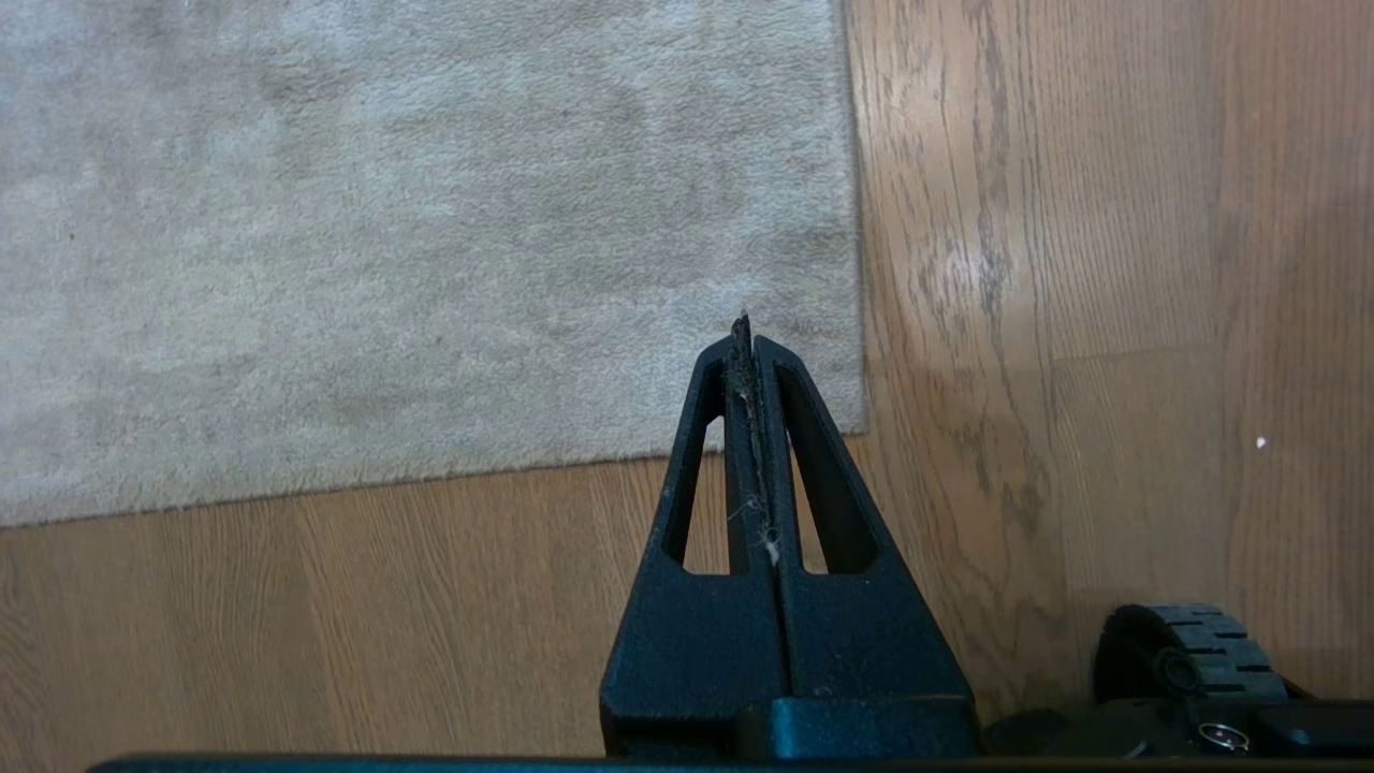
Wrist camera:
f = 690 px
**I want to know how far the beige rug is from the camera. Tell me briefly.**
Roughly 56.1 cm from the viewpoint.

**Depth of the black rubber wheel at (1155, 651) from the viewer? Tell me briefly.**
I'd estimate 49.0 cm.

